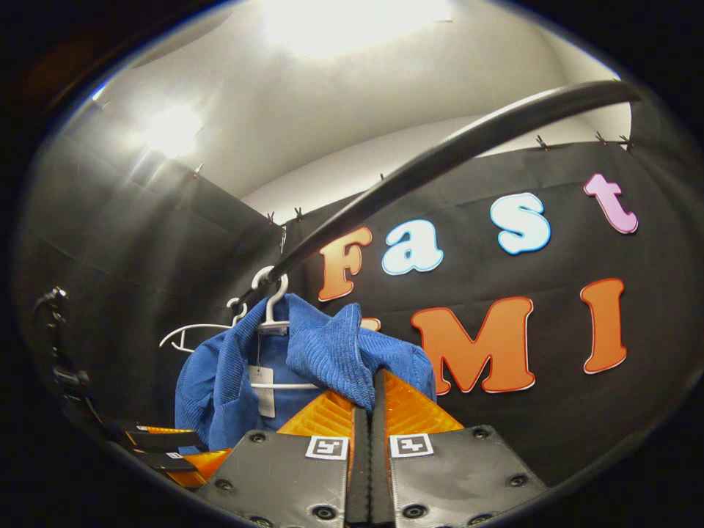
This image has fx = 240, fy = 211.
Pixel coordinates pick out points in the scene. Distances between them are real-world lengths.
how far pixel (260, 133) from pixel (419, 401)
Use a full sentence.
A straight line from pixel (260, 133) to pixel (419, 401) would be 267.5 centimeters long.
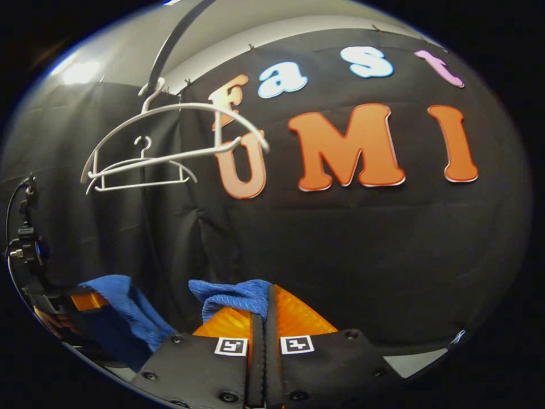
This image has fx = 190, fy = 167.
how far pixel (266, 200) from the blue garment at (230, 295)
Use a full sentence.
A straight line from pixel (266, 200) to the blue garment at (230, 295) would be 65.6 centimeters long.
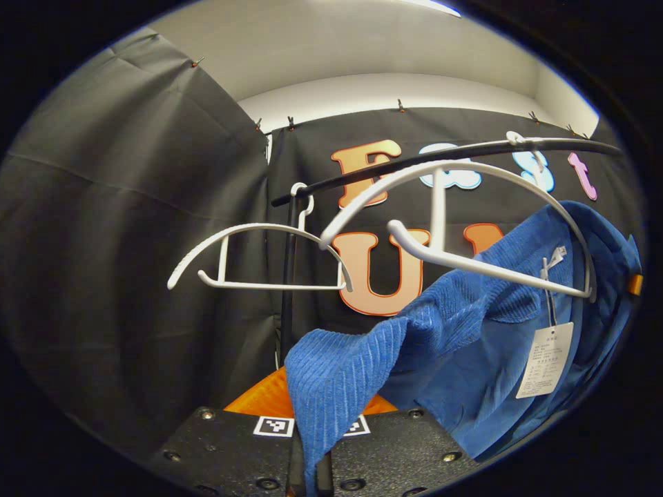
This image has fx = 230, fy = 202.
how far pixel (179, 130) from pixel (387, 206)
Use a full sentence.
A straight line from pixel (179, 130) to pixel (387, 206) would be 71.8 centimeters long.
